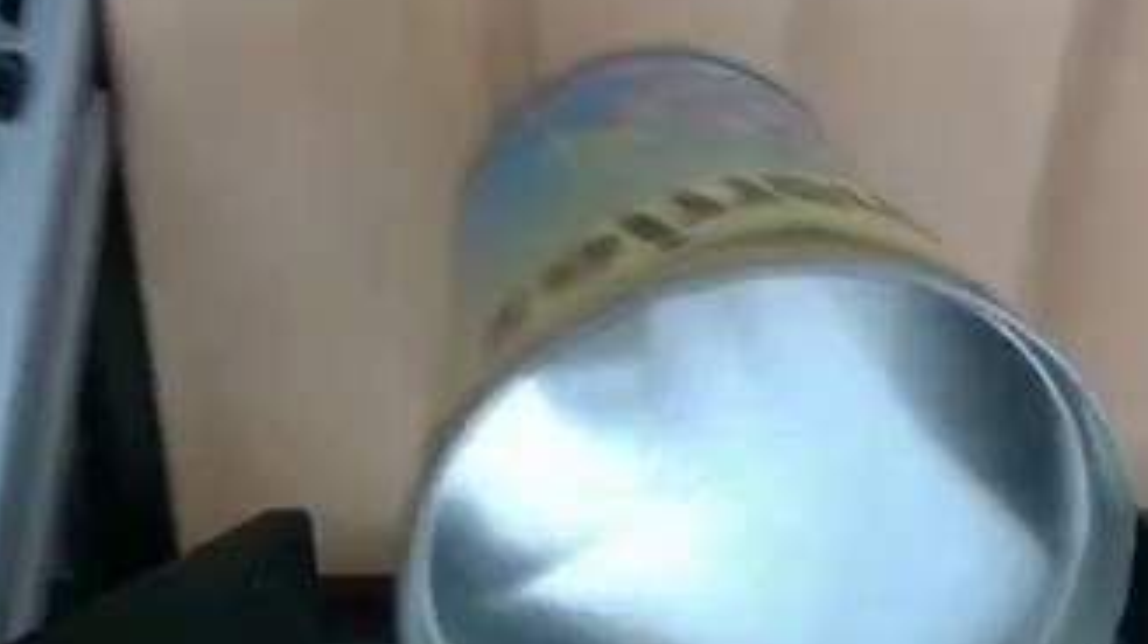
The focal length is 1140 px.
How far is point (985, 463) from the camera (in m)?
0.110
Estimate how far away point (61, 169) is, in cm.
15.2
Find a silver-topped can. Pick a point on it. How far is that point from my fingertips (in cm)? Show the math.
Where the fingertips would meet: at (738, 550), depth ≈ 10.9 cm
Silver-topped can: at (747, 593), depth ≈ 11.2 cm
Ahead = object depth - fingertip depth = 11.2 - 10.9 = 0.3 cm
Right of the fingertips ≈ 0.1 cm
Down from the fingertips ≈ 0.5 cm
Straight-line distance = √(ahead² + right² + down²) = √(0.3² + 0.1² + 0.5²) = 0.6 cm
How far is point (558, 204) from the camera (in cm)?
11.9
